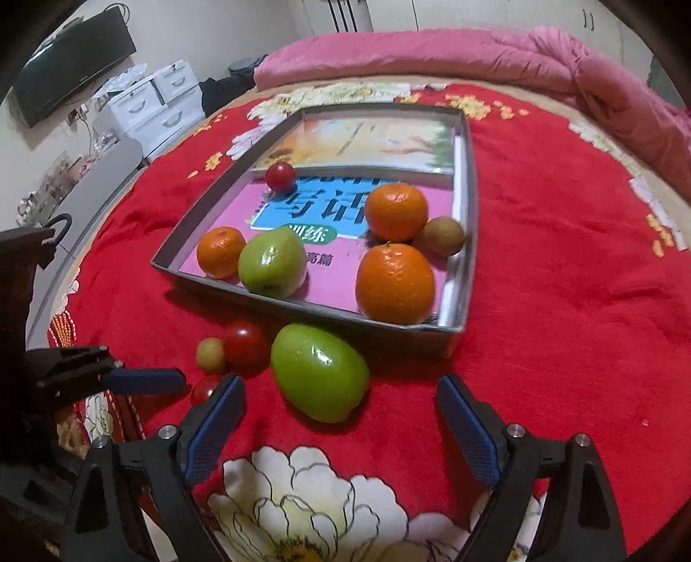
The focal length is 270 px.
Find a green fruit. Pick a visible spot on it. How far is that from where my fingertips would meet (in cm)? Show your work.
Where the fingertips would meet: at (344, 376), depth ≈ 12.9 cm
Green fruit: at (320, 373), depth ≈ 11.3 cm
Forward = object depth - fingertip depth = 11.3 - 12.9 = -1.6 cm
Right of the fingertips ≈ -1.1 cm
Down from the fingertips ≈ -0.6 cm
Distance = √(forward² + right² + down²) = √((-1.6)² + (-1.1)² + (-0.6)²) = 2.0 cm
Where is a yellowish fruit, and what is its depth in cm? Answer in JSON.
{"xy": [442, 234], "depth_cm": 14.6}
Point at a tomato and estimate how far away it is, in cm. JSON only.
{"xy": [198, 393], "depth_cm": 12.9}
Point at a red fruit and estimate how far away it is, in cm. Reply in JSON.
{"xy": [279, 178], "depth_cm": 21.4}
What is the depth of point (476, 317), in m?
0.134
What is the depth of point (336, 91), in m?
0.376
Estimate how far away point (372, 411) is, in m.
0.125
